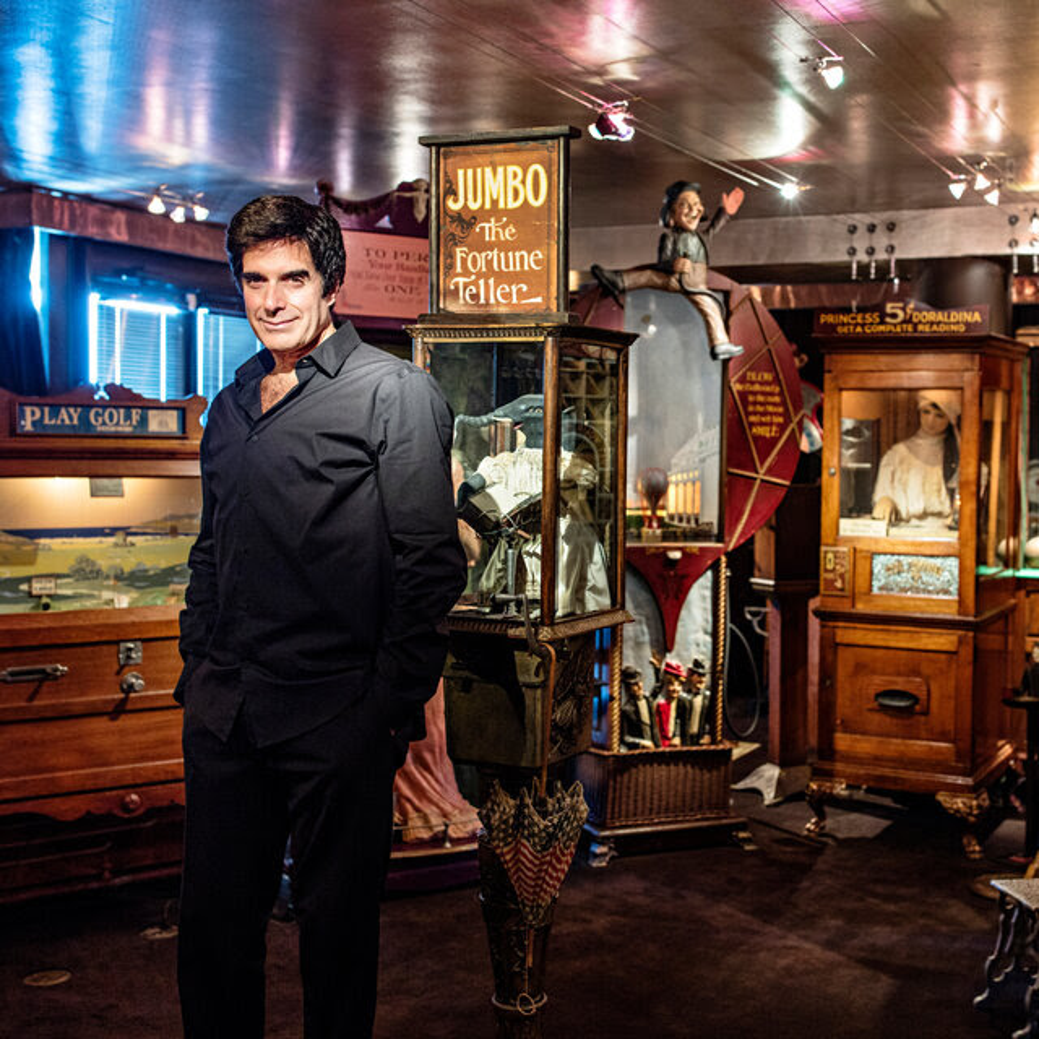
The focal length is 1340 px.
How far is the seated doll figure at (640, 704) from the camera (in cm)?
534.0
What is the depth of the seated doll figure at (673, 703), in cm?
539.8
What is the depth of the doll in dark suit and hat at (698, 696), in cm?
543.8
